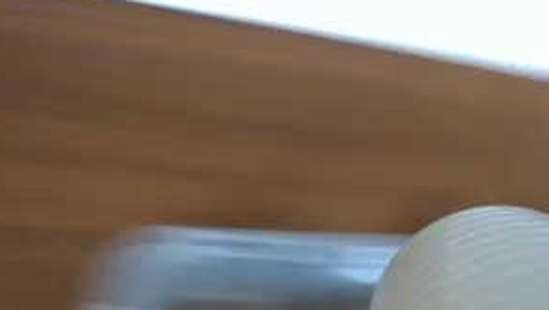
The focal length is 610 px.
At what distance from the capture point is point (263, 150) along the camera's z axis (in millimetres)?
413

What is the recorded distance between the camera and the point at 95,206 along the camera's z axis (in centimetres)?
38.0

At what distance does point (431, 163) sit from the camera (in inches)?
17.29

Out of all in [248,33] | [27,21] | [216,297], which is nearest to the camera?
[216,297]

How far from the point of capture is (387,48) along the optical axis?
0.457m

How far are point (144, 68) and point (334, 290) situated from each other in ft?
0.609

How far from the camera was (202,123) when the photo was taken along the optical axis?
1.341ft

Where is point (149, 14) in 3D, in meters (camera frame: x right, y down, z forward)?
(-0.078, -0.090, 0.422)

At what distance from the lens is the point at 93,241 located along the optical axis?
0.374 meters

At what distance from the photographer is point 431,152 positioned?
442mm

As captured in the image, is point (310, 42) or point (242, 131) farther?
point (310, 42)

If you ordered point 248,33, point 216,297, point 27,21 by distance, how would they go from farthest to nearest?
point 248,33 > point 27,21 > point 216,297

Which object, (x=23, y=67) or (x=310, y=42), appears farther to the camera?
(x=310, y=42)

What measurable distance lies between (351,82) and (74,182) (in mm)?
196

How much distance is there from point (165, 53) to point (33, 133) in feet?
0.310

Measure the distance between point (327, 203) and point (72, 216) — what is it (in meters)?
0.158

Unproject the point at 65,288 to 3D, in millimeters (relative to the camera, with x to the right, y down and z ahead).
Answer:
(-119, 77, 363)

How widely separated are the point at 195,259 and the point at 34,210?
6.28 inches

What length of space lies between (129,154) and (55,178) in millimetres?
44

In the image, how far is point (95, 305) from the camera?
36.4cm

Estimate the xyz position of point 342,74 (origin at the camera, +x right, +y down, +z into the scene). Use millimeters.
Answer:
(49, -56, 442)

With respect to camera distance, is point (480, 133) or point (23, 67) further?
point (480, 133)

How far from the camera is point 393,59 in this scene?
45.6cm
